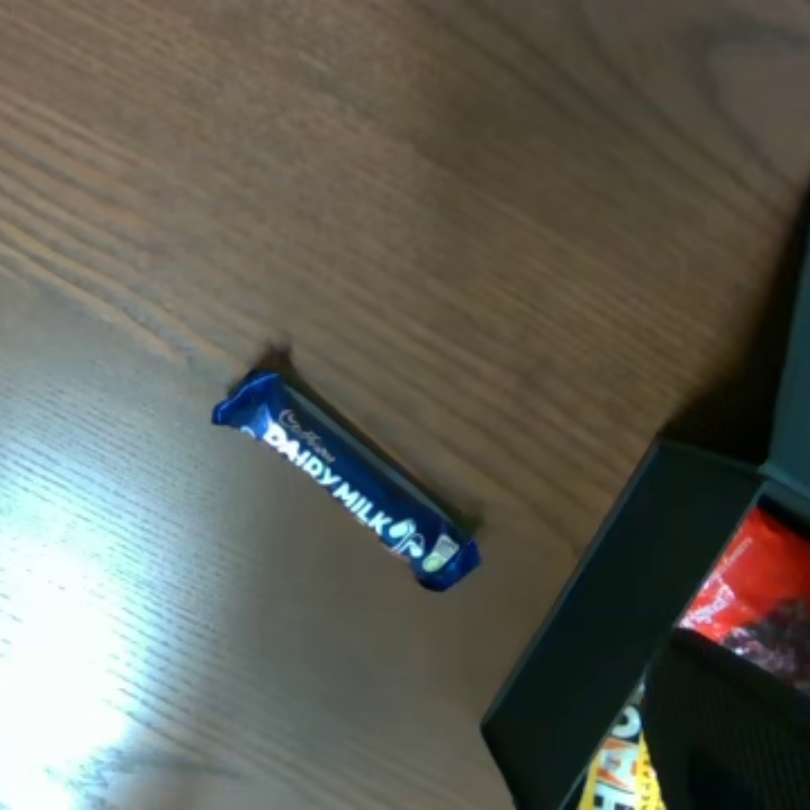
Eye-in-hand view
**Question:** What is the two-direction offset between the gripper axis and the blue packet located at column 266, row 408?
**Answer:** Left: 17 mm, down: 75 mm.

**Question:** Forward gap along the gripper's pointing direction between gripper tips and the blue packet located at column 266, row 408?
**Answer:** About 228 mm.

